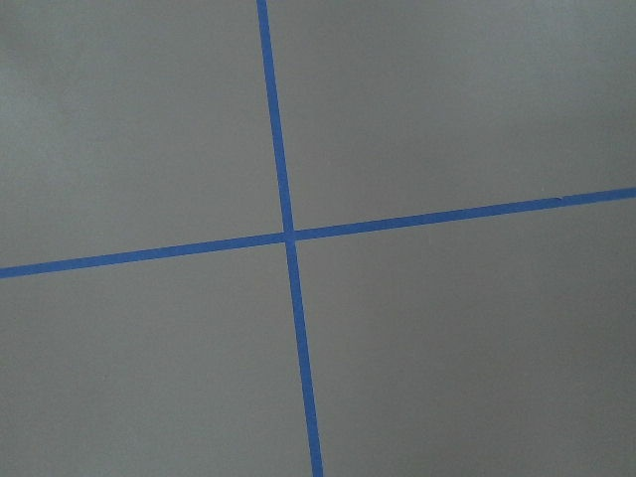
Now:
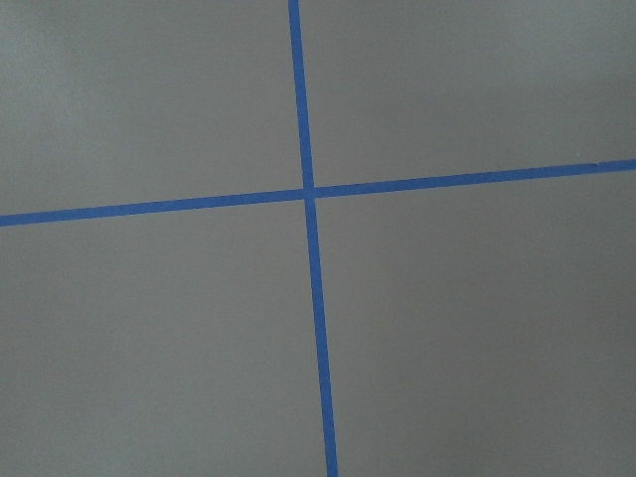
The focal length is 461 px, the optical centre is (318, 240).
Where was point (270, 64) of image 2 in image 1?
[249, 116]
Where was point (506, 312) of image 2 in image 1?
[481, 343]
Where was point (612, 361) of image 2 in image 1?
[586, 386]
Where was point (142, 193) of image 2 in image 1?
[132, 242]
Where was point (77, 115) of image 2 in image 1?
[69, 172]
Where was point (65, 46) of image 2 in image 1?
[57, 107]
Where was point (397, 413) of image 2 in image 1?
[380, 445]
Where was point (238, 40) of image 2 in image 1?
[218, 96]
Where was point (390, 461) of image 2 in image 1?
out of view
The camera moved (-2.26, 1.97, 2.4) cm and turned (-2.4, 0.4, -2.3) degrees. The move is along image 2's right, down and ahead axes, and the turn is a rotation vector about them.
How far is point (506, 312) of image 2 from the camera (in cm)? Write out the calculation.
Match in image 1: (481, 343)
Lens distortion: small
Without the rotation = (481, 343) rotated by (2.4, -0.4, 2.3) degrees = (472, 329)
Disparity in x = 472 − 506 = -34 px
Pixels from centre = 472 − 318 = 154 px
Depth = (focal length × move right − pixels from centre × move ahead) ÷ disparity = (461 × (-2.26) − 154 × 2.4) ÷ (-34) = (-1041.86 − 369.6) ÷ (-34) = -1411.46 ÷ (-34) = 41.5 cm
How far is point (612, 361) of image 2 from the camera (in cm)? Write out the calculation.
Match in image 1: (586, 386)
Lens distortion: small
Without the rotation = (586, 386) rotated by (2.4, -0.4, 2.3) degrees = (573, 375)
Disparity in x = 573 − 612 = -39 px
Pixels from centre = 573 − 318 = 255 px
Depth = (focal length × move right − pixels from centre × move ahead) ÷ disparity = (461 × (-2.26) − 255 × 2.4) ÷ (-39) = (-1041.86 − 612) ÷ (-39) = -1653.86 ÷ (-39) = 42.4 cm
